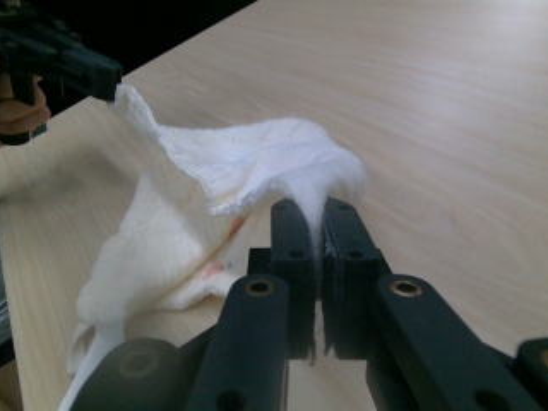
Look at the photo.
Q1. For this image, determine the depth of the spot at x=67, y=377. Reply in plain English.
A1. The photo places the spot at x=67, y=377 at a depth of 20.8 cm.

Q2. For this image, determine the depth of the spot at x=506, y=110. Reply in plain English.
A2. The photo places the spot at x=506, y=110 at a depth of 25.9 cm.

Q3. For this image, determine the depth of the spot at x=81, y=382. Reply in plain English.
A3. The photo places the spot at x=81, y=382 at a depth of 20.2 cm.

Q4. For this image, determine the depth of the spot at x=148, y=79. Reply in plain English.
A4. The photo places the spot at x=148, y=79 at a depth of 50.0 cm.

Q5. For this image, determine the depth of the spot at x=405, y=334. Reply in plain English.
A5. The photo places the spot at x=405, y=334 at a depth of 5.6 cm.

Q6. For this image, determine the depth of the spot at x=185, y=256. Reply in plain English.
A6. The photo places the spot at x=185, y=256 at a depth of 22.7 cm.

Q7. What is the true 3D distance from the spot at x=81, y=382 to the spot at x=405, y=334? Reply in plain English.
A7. Going straight from the spot at x=81, y=382 to the spot at x=405, y=334 covers 20.7 cm.

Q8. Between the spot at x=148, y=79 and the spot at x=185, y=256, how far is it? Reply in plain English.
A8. A straight line from the spot at x=185, y=256 to the spot at x=148, y=79 would be 35.8 cm long.

